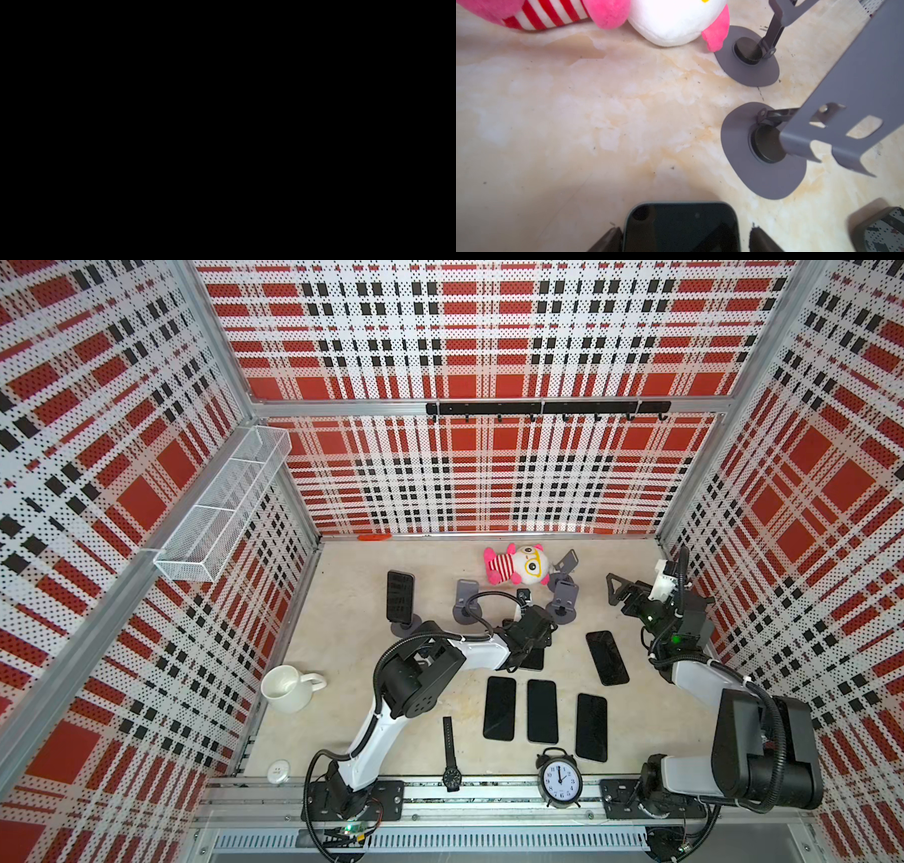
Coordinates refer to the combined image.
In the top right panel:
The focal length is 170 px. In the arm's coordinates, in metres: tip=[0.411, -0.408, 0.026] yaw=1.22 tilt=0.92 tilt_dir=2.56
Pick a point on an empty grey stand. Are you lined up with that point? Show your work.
Empty grey stand: pixel (858, 98)
Where the gripper would land if lowered straight down: (680, 238)
Offset right in the image ≈ 0.070 m
Offset up in the image ≈ 0.060 m
Image right, in the arm's axes = (cos(yaw), sin(yaw)) = (cos(1.22), sin(1.22)) = (0.344, 0.939)
Image up, in the arm's axes = (-sin(yaw), cos(yaw)) = (-0.939, 0.344)
Move = offset right * image right + offset up * image up = 0.070 * (0.344, 0.939) + 0.060 * (-0.939, 0.344) = (-0.032, 0.086) m
Target = tip + move = (0.411, -0.408) + (-0.032, 0.086) = (0.379, -0.322) m
Distance to move = sqrt((-0.032)^2 + 0.086^2) = 0.092 m
Lined up (within 0.02 m)? 0.092 >= 0.02, so no
